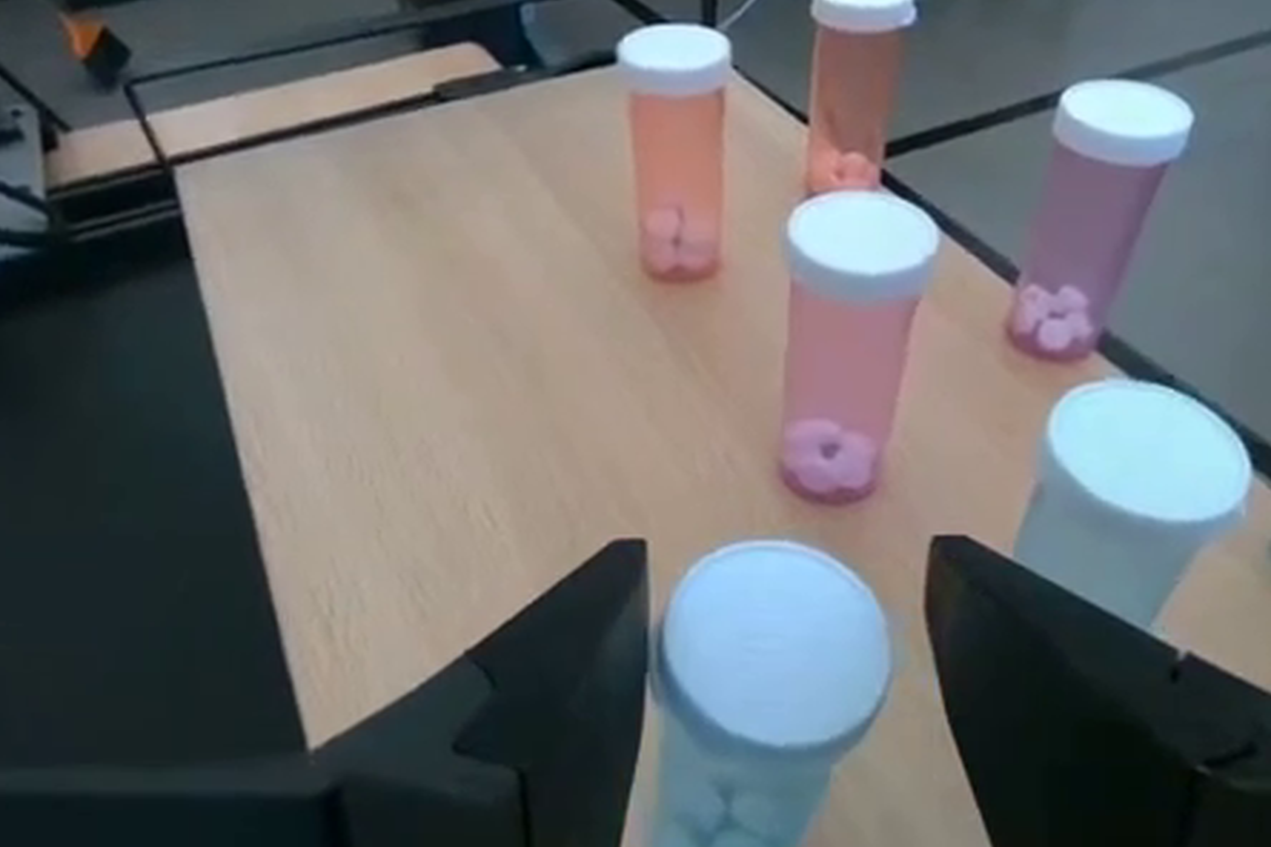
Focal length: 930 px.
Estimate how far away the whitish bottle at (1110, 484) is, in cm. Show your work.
True size ≈ 2.3 cm
Opposite edges: (1044, 449), (1213, 539)
Size in pixels = √((1213 − 1044)² + (539 − 449)²) = 191 px
Depth = focal length × true size ÷ size in pixels = 930 × 2.3 ÷ 191 = 11.2 cm
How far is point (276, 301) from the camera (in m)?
0.248
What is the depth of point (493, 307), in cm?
24.5
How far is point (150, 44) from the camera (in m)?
2.769
